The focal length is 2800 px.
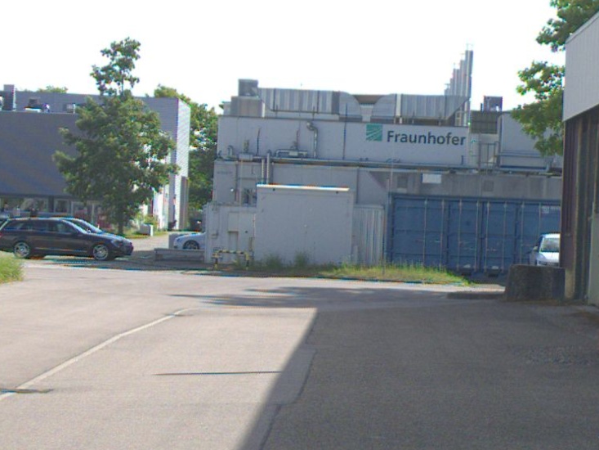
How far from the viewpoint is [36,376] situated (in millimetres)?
27667

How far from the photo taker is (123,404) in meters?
23.7

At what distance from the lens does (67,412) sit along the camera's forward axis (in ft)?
74.5

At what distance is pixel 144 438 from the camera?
19.6 meters

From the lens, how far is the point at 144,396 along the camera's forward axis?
25048mm

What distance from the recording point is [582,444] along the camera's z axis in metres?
19.8

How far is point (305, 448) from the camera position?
18830 mm

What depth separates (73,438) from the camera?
19775 mm
